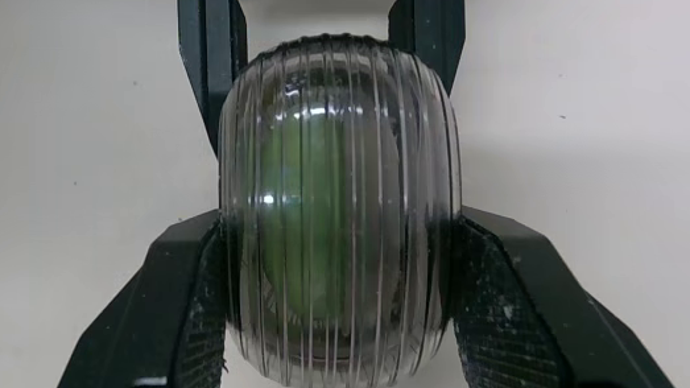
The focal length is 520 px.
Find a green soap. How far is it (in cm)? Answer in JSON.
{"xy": [304, 238], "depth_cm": 8.2}
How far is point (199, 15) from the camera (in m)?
0.137
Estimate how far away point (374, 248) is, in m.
0.082
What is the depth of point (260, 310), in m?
0.087
